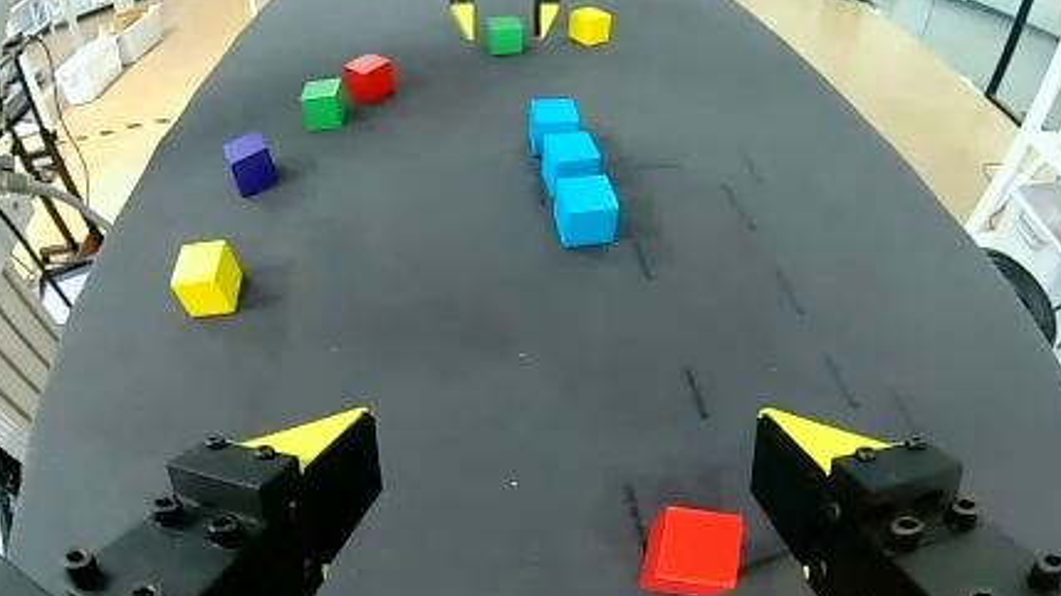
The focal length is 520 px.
Q: If this image were a map with north pointing down, which of the yellow cube at (208, 275) or the red cube at (693, 547) would lie further north?
A: the red cube
Q: To nest the red cube at (693, 547) onto the purple cube at (253, 166), which horizontal direction must the red cube at (693, 547) move as the camera sees it: left or right?
A: left
Q: If the lens is focused on the green cube at (325, 102), should I tell the photographer to turn the focus farther or nearer to sharpen the yellow cube at (208, 275)?
A: nearer
Q: Would the centre of the photo get closer to the green cube at (325, 102) if the green cube at (325, 102) were nudged slightly leftward?
A: no
Q: If a robot that mixes up left and right were told to grab the one on the right in this view, which of the blue cube at (582, 201) or the green cube at (325, 102) would it grab?
A: the green cube
Q: Horizontally speaking, is the red cube at (693, 547) between the yellow cube at (208, 275) and the right edge of the image?
A: yes
